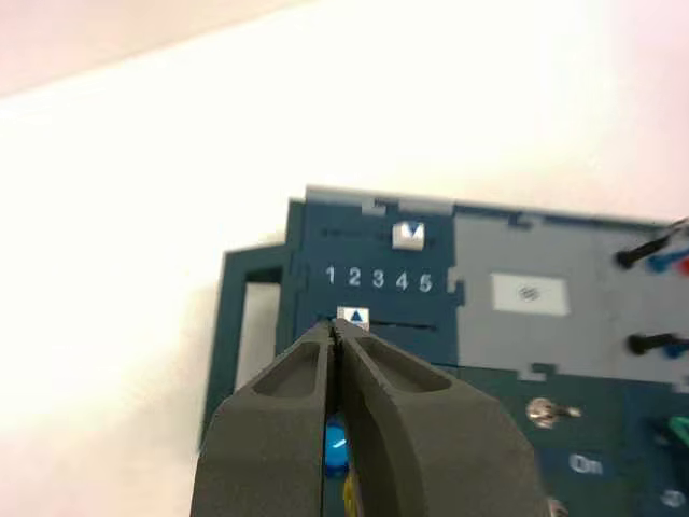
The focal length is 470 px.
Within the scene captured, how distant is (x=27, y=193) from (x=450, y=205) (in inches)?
13.47

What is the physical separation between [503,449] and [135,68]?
0.47 metres

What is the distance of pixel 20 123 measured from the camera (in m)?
0.39

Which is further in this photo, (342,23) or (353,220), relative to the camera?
(342,23)

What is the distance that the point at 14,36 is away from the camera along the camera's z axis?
347mm

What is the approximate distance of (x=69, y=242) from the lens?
1.182 feet

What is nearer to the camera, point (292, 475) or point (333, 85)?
point (292, 475)

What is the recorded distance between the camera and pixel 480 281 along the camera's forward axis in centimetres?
31.2

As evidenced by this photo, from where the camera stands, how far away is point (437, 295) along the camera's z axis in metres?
0.30

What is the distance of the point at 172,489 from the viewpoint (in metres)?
0.32

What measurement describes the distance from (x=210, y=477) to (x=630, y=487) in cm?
29.6

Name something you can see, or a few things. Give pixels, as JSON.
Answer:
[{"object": "bottom slider", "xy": [351, 317]}]

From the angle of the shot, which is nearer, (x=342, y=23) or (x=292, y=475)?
(x=292, y=475)

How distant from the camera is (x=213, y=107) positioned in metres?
0.43

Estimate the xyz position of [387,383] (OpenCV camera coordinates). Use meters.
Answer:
(0.008, 0.025, 0.092)

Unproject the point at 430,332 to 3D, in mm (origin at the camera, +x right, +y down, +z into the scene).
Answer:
(52, 46, 294)

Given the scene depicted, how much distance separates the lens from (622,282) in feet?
1.07

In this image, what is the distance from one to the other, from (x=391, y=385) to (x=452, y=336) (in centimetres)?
21.1
